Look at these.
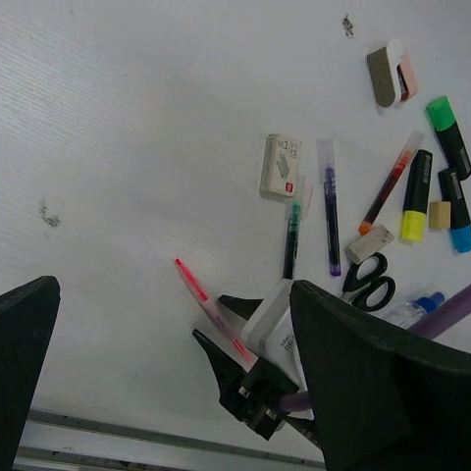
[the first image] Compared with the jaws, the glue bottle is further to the right in the image.
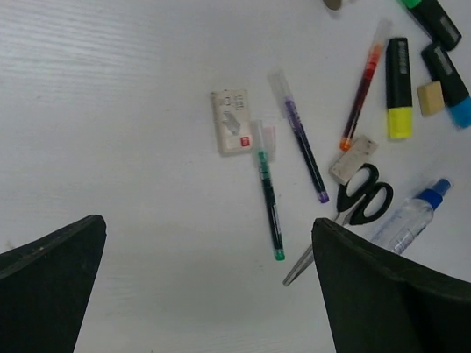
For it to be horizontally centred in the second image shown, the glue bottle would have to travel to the left.
